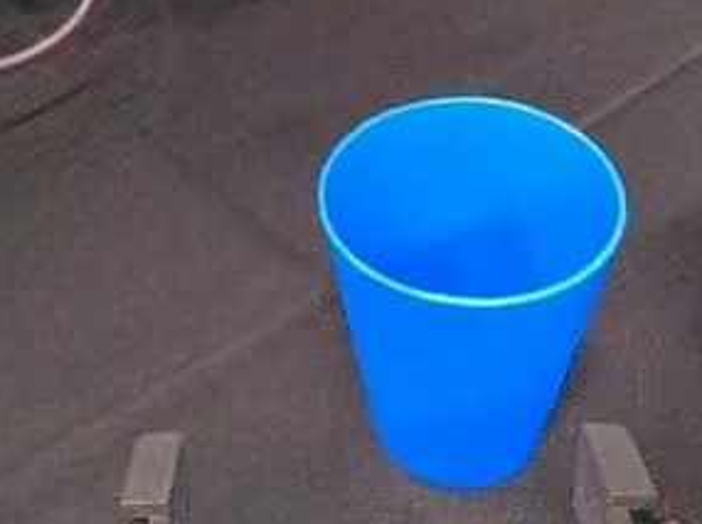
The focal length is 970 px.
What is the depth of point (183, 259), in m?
0.31
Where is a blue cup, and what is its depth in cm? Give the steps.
Location: (471, 207)
Opposite edges: (445, 100), (534, 451)
Size in pixels = √((534 - 445)² + (451 - 100)²) = 362 px
Real size ≈ 8.9 cm
Depth = focal length · real size / size in pixels = 970 · 8.9 / 362 = 23.8 cm
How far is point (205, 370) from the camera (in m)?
0.27
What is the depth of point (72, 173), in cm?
34.2
